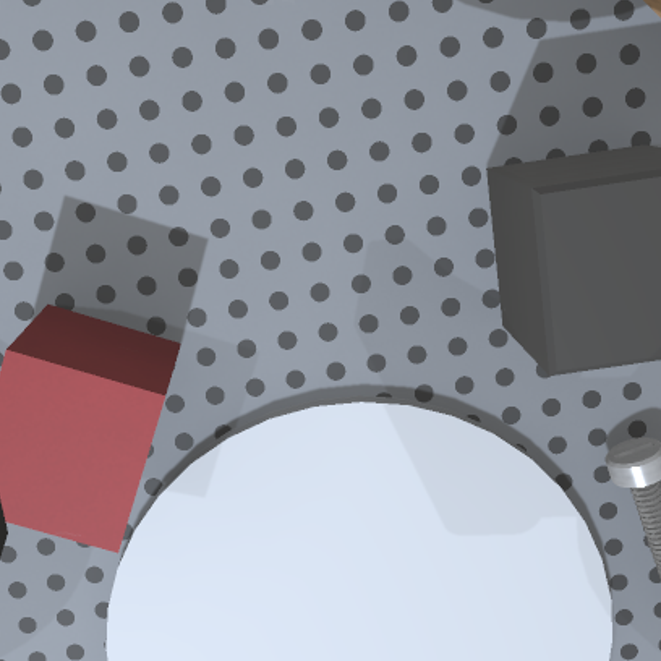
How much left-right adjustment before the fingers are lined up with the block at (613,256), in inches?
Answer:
About 1.6 in to the right, I think.
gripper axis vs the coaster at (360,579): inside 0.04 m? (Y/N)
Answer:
N.
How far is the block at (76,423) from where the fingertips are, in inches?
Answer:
3.3 in from the fingertips.
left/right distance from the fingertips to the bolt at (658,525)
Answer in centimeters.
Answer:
That's 6.1 cm to the right.
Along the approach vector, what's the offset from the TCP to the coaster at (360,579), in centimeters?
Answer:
The coaster at (360,579): 7.0 cm.
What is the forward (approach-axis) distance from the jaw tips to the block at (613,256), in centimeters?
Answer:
Something like 6.7 cm.
